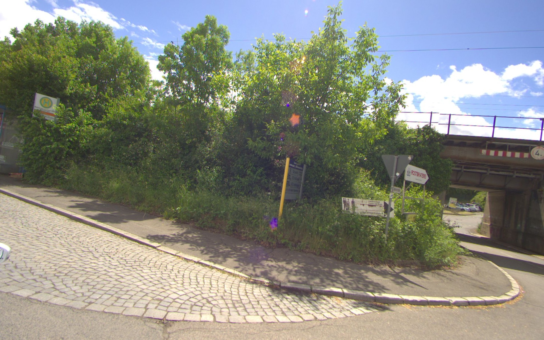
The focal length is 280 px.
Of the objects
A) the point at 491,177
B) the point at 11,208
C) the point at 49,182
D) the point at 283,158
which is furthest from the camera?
the point at 491,177

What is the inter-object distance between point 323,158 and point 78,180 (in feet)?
30.4

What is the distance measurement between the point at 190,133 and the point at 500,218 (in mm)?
28334

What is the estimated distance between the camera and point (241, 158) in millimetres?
8757

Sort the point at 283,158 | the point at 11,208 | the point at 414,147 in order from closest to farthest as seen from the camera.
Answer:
the point at 11,208 → the point at 283,158 → the point at 414,147

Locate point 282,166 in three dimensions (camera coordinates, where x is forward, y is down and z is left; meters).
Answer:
(8.91, -0.35, -0.30)

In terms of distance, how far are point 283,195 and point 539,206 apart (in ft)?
72.9

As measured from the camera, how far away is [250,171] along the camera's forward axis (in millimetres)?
8265

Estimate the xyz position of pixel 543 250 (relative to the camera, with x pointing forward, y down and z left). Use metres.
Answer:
(18.33, 4.60, -17.73)

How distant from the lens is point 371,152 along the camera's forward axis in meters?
13.3

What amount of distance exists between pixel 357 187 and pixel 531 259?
1304cm

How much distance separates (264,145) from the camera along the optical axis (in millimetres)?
8446

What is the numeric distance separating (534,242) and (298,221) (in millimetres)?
21843

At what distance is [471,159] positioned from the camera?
1550 cm

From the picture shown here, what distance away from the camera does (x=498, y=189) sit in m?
25.3

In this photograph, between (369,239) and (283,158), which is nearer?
(369,239)

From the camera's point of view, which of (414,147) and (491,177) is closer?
(414,147)

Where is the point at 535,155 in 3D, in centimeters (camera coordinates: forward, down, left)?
(1339, -101, -1253)

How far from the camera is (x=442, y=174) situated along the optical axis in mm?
14677

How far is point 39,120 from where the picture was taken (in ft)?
37.8

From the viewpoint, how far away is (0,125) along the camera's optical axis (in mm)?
13974

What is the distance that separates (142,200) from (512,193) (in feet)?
95.0

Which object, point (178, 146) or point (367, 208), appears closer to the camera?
point (367, 208)
